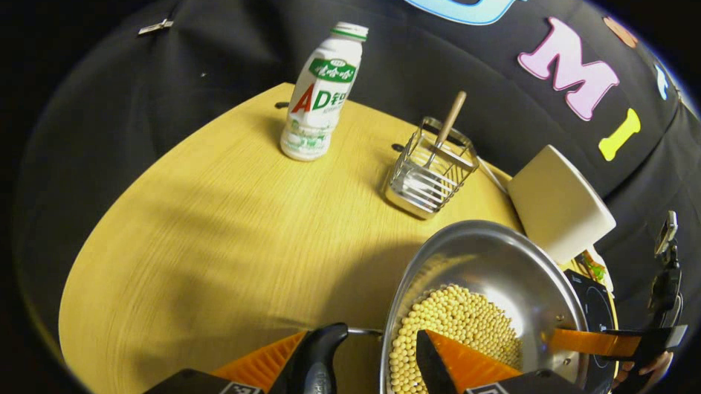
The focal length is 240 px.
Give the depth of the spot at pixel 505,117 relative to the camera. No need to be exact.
54 cm.
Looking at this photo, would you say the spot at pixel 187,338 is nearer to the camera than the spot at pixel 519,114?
Yes.
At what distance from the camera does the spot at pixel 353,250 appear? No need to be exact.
22 cm.
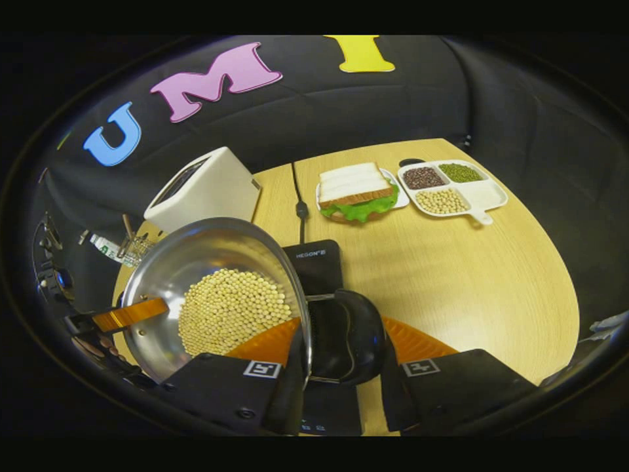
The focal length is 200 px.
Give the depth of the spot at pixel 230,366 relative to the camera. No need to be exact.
6 cm.
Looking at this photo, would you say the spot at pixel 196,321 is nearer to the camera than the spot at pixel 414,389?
No.
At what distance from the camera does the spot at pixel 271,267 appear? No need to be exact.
19 cm.
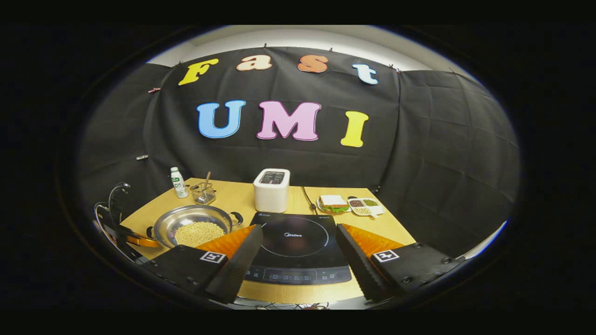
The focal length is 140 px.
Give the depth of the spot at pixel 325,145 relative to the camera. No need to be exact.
80 cm.
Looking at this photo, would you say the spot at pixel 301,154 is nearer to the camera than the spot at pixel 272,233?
No.
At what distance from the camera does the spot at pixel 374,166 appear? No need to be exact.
89 cm.
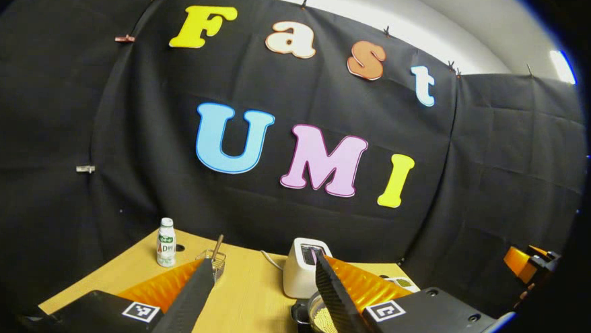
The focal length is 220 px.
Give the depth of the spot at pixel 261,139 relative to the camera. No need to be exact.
91 cm.
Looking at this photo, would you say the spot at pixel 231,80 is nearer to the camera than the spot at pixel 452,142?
Yes.
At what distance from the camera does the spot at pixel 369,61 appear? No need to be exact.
94 cm.
